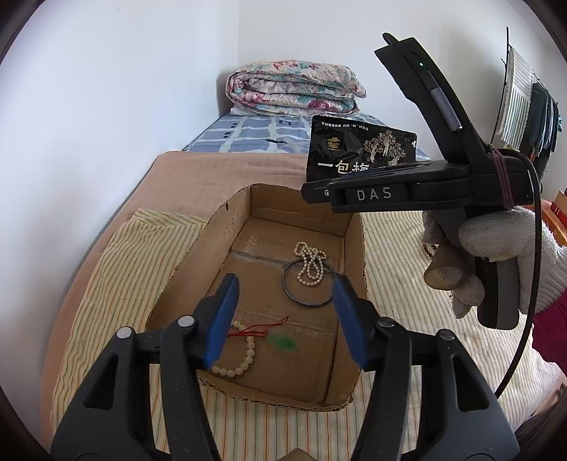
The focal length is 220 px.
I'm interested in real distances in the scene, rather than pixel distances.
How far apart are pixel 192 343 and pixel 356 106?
1.259 m

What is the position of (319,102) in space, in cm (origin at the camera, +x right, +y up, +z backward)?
(18.4, 64.3, -102.2)

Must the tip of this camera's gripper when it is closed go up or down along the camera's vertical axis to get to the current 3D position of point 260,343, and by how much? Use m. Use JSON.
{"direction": "down", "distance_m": 0.085}

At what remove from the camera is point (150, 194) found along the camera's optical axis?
39.1 centimetres

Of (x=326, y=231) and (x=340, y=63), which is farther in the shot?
(x=340, y=63)

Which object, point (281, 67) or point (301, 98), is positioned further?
point (301, 98)

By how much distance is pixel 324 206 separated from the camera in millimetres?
310

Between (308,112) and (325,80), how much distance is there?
20.1cm

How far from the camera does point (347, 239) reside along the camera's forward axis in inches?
11.81

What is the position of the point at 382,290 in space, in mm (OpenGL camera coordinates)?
(129, -87, -256)

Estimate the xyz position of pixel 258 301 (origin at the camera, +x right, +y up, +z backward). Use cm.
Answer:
(-2.9, -8.7, -23.5)

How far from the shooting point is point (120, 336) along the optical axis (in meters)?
0.058

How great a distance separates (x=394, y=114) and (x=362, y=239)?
5.624 feet

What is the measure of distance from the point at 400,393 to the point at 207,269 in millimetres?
231

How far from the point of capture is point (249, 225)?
1.073ft

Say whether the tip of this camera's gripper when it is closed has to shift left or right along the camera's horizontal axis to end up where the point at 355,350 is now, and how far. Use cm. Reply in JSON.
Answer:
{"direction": "right", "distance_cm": 2.8}

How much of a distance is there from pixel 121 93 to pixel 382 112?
1.722 meters

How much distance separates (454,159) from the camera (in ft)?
0.291

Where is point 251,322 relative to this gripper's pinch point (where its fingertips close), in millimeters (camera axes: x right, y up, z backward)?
(-35, -70, -82)

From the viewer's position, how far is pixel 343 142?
1.323 ft

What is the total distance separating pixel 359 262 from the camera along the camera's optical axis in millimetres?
227

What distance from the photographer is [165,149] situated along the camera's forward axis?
1.804 feet

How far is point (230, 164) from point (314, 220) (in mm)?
295

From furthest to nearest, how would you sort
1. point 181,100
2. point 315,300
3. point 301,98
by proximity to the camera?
point 301,98
point 181,100
point 315,300

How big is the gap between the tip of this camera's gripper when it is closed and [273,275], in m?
0.138

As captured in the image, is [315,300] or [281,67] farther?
[281,67]

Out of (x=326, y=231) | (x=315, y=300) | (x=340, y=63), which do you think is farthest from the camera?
(x=340, y=63)
